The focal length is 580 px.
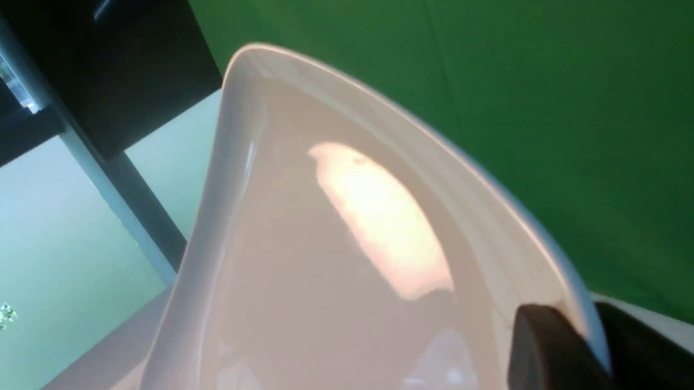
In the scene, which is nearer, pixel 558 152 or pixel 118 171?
pixel 558 152

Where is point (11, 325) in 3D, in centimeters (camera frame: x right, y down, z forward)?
(-79.9, 31.2, 139.3)

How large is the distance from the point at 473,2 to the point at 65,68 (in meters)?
0.505

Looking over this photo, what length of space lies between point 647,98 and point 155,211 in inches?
50.85

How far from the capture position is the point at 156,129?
2.373 ft

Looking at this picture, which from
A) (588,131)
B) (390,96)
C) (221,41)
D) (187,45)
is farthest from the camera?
(187,45)

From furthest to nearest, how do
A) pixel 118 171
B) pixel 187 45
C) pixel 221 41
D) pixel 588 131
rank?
pixel 118 171
pixel 187 45
pixel 221 41
pixel 588 131

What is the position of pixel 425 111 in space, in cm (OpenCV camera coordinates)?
(5.8, -6.2, 42.8)

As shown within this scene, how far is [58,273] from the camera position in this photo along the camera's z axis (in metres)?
1.444

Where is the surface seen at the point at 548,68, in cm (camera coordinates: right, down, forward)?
(11.6, -7.3, 33.3)

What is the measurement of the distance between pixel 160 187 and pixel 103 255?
25.1 centimetres

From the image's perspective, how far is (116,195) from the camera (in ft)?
4.596

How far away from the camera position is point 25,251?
4.596 feet

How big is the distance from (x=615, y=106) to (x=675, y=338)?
0.474 ft

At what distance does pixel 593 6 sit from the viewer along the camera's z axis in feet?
0.960

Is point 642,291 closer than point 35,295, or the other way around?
point 642,291

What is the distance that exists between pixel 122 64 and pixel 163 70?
0.153 ft

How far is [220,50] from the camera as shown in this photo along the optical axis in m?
0.609

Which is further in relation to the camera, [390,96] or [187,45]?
[187,45]

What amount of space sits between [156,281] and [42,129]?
0.480 m

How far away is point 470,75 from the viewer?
37.7 centimetres

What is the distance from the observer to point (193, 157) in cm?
147.3

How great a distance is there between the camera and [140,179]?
1402mm
